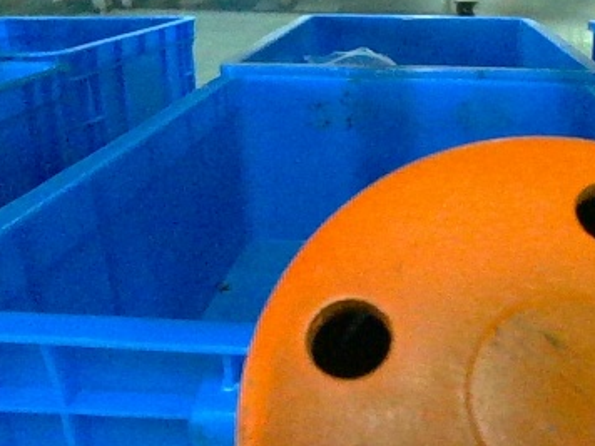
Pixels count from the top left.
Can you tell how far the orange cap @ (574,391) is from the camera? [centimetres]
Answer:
6.2 centimeters.
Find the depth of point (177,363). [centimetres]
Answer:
20.6 centimeters.
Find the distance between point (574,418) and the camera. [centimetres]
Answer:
6.1 centimeters.
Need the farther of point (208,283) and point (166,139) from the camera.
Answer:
Point (208,283).
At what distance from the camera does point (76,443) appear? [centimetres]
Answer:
22.3 centimeters.
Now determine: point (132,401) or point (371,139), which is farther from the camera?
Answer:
Point (371,139).
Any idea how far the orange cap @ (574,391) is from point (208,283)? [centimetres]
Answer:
48.0 centimeters.
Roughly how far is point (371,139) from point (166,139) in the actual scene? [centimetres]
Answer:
21.3 centimeters.
